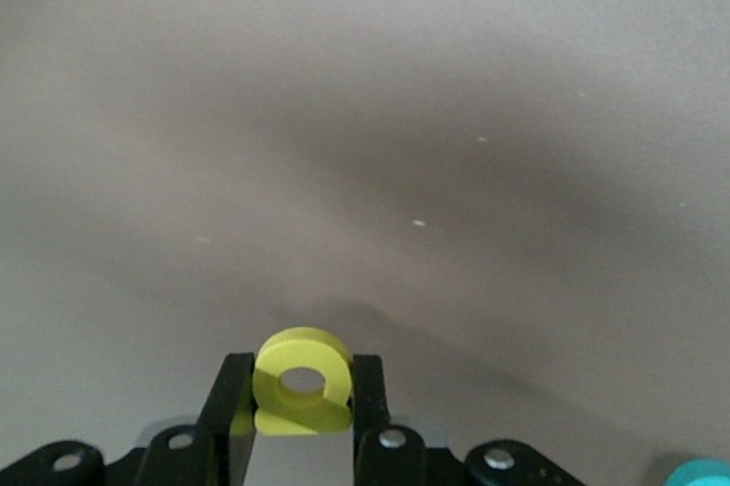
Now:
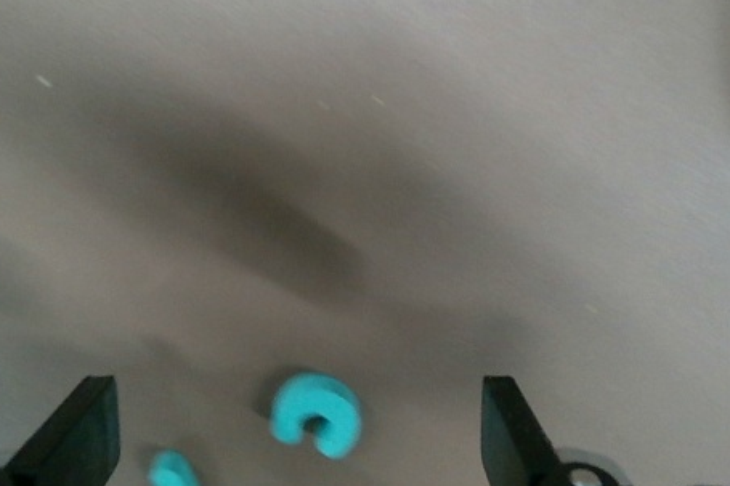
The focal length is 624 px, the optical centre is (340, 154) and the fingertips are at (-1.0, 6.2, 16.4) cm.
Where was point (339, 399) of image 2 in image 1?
out of view
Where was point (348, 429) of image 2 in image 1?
out of view
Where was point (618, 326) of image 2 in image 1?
out of view
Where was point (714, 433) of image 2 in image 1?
out of view
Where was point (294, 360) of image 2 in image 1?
[679, 446]
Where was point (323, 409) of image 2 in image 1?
out of view
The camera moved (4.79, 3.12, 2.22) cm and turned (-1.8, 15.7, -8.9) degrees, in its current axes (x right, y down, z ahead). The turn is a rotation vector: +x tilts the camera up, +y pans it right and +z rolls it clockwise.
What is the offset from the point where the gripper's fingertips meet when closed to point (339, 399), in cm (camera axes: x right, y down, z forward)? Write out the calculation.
Same point in image 1: out of view, so can't triangulate
Depth by eye ≈ 18.3 cm
Right of the camera = (x − centre x) × depth / focal length = (339 − 340) × 18.3 / 624 = 0.0 cm
Down from the camera = (y − centre y) × depth / focal length = (399 − 154) × 18.3 / 624 = 7.2 cm
From the fingertips = (right, down, depth) − fingertips = (0.0, 7.2, 18.3) − (-1.0, 6.2, 16.4) = (1.0, 1.0, 1.9) cm
Is that point where the fingertips would close? no
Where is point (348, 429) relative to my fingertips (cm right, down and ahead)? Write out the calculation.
Same point in image 1: out of view, so can't triangulate
Depth by eye ≈ 18.6 cm
Right of the camera = (x − centre x) × depth / focal length = (348 − 340) × 18.6 / 624 = 0.2 cm
Down from the camera = (y − centre y) × depth / focal length = (429 − 154) × 18.6 / 624 = 8.2 cm
From the fingertips = (right, down, depth) − fingertips = (0.2, 8.2, 18.6) − (-1.0, 6.2, 16.4) = (1.2, 2.0, 2.2) cm
Is that point where the fingertips would close? no
